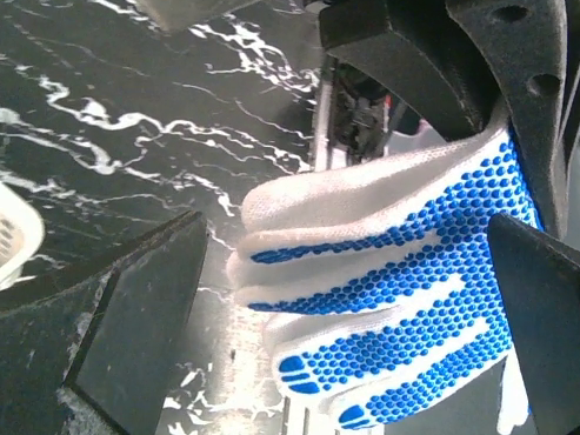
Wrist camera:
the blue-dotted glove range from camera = 15 cm
